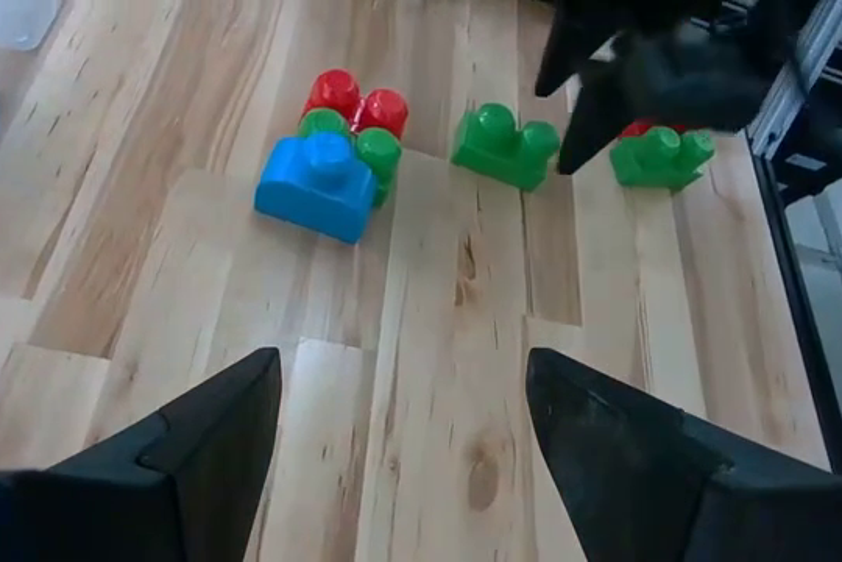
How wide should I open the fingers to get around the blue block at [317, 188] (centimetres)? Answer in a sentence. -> For the blue block at [317, 188], the width is 6 centimetres.
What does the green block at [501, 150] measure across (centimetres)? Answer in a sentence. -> The width of the green block at [501, 150] is 4 centimetres.
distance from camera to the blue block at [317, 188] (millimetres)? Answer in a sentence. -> In this image, the depth of the blue block at [317, 188] is roughly 264 millimetres.
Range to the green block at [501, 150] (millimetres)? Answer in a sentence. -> The depth of the green block at [501, 150] is 330 millimetres.
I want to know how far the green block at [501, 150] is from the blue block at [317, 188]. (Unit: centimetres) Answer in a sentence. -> The 3D distance between the green block at [501, 150] and the blue block at [317, 188] comes to 14 centimetres.
